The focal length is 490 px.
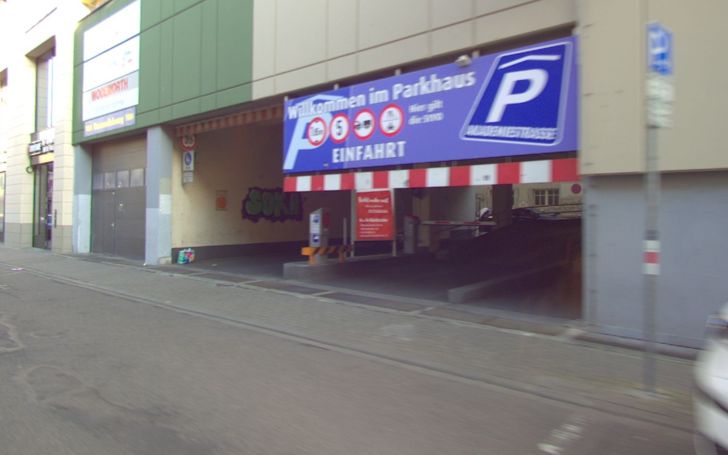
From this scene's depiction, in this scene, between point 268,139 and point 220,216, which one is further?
point 268,139

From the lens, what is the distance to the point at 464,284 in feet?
33.7

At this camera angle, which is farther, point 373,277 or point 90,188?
point 90,188

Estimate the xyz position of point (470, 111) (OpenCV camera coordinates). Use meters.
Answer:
(1.63, -1.72, 7.43)

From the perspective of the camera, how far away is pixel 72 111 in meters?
18.2

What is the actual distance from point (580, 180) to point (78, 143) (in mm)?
17710

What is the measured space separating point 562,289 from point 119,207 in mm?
14028

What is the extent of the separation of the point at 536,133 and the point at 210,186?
37.2 feet

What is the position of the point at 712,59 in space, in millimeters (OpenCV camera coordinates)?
(3844, -1798, 5368)

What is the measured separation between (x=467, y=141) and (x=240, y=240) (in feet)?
35.2

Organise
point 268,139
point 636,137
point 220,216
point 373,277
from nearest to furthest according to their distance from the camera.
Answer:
point 636,137, point 373,277, point 220,216, point 268,139

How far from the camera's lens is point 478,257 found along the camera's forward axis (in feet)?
48.6

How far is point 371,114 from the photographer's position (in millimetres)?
8739

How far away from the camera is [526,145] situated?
6888 mm

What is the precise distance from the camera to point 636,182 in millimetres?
6032

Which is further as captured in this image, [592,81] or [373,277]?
[373,277]

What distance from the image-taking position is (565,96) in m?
6.52

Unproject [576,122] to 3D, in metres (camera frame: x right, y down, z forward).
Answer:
(2.80, -1.35, 6.45)

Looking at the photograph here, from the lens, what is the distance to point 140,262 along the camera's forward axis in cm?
1513

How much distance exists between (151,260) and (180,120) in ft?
13.2

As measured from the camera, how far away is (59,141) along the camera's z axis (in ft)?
59.6

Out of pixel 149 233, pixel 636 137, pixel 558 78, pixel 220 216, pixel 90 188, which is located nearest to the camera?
pixel 636 137

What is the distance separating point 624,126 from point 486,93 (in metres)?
2.02
